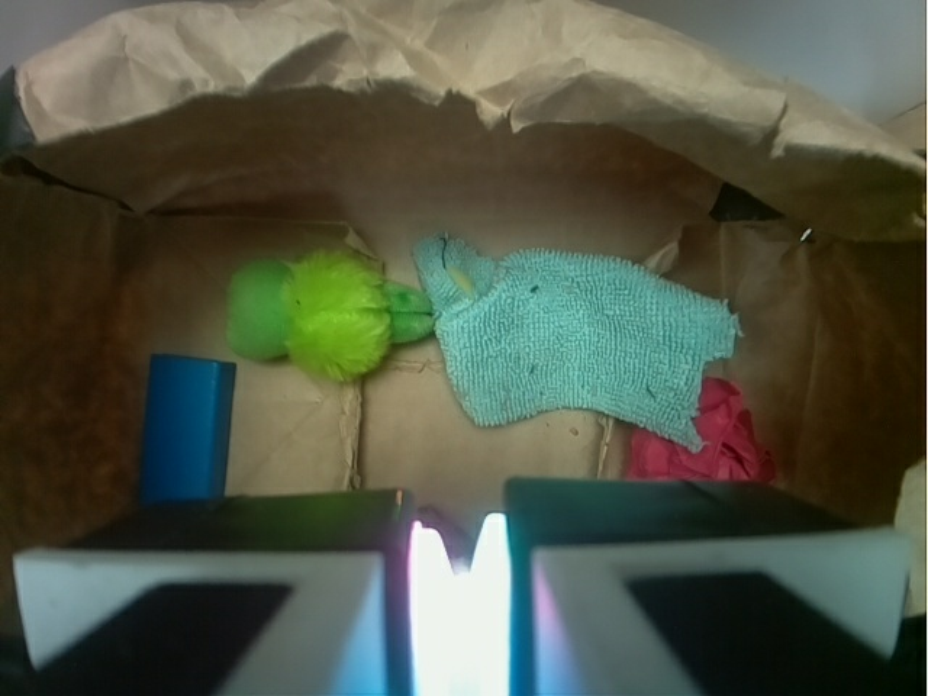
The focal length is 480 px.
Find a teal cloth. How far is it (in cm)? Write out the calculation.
Position in the image: (556, 329)
Endpoints: (436, 327), (706, 361)
Span in pixels = sqrt((706 - 436)**2 + (361 - 327)**2) = 272 px
Real span ~ 10.0 cm
Depth = focal length * real span / span in pixels = 480 * 10.0 / 272 = 17.6 cm
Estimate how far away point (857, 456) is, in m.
0.150
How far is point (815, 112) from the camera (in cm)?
8.7
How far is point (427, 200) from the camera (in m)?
0.207
